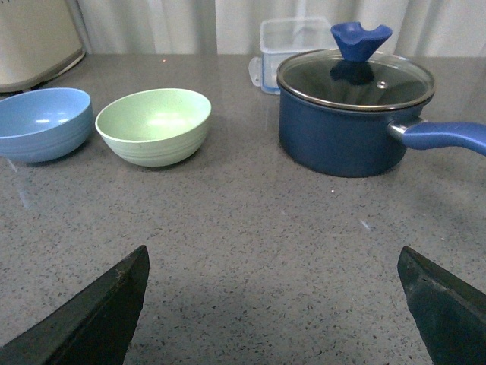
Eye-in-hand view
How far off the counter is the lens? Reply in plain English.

The lens's height over the counter is 21.0 centimetres.

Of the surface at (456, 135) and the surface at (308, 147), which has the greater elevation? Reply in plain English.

The one that's higher is the surface at (456, 135).

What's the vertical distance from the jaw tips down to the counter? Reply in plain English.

To bring its tips level with the counter, the hand must descend 12.8 centimetres.

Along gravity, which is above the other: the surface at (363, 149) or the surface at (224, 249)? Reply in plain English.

The one that's higher is the surface at (363, 149).

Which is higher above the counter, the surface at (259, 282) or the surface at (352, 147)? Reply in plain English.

Of the surface at (259, 282) and the surface at (352, 147), the surface at (352, 147) is higher.

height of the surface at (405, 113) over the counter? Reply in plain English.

Relative to the counter, the height of the surface at (405, 113) is 7.9 centimetres.

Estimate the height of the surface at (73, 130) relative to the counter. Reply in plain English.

Relative to the counter, the height of the surface at (73, 130) is 4.2 centimetres.

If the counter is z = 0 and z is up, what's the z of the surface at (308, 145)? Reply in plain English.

The surface at (308, 145) is 3.3 centimetres above the counter.

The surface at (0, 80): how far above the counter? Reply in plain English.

Relative to the counter, the height of the surface at (0, 80) is 3.3 centimetres.

